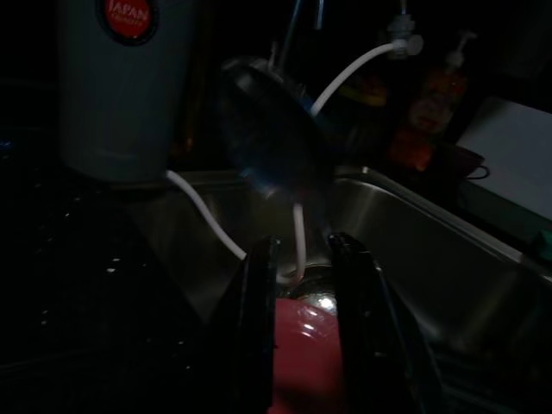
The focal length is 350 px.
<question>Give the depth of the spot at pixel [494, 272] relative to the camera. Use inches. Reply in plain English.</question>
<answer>From where the picture was taken, the spot at pixel [494, 272] is about 22.5 in away.</answer>
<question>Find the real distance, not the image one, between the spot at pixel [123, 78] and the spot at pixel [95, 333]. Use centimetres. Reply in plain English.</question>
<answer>distance from the spot at pixel [123, 78] to the spot at pixel [95, 333] is roughly 22.9 cm</answer>
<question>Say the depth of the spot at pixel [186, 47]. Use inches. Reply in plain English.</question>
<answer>From the viewpoint of this photo, the spot at pixel [186, 47] is 13.6 in away.</answer>
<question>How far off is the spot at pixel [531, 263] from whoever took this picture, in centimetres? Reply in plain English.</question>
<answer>Seen from the camera, the spot at pixel [531, 263] lies at a depth of 53.8 cm.</answer>
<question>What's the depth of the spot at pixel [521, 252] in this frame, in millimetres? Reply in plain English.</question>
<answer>Measured from the camera, the spot at pixel [521, 252] is 567 mm away.</answer>
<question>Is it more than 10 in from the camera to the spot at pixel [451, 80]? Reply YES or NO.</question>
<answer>YES</answer>
